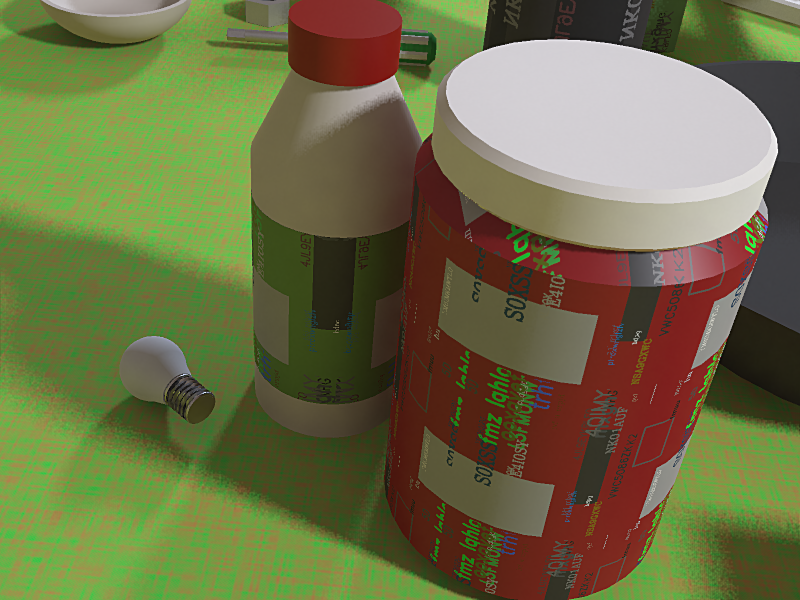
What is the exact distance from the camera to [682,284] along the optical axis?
203mm

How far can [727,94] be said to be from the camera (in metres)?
0.231

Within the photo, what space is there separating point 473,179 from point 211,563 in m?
0.139

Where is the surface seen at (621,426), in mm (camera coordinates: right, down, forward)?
(51, 29, 226)

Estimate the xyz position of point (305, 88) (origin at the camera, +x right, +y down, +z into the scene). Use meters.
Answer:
(-0.025, -0.056, 0.258)

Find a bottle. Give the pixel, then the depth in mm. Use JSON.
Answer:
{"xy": [332, 221], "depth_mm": 266}

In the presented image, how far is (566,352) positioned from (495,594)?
89mm

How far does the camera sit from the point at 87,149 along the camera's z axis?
449 mm

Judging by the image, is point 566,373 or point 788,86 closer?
point 566,373

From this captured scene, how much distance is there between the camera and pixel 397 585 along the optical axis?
0.898ft

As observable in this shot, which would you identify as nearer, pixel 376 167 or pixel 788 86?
pixel 376 167

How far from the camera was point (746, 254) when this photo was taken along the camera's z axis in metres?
0.212

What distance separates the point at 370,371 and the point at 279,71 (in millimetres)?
276

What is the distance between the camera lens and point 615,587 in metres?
0.279

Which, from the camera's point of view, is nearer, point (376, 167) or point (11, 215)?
point (376, 167)

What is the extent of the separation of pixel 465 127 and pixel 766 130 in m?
0.068

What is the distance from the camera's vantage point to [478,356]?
0.223 m

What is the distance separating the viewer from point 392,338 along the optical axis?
0.303 m

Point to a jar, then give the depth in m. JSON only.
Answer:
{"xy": [566, 307], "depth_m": 0.205}
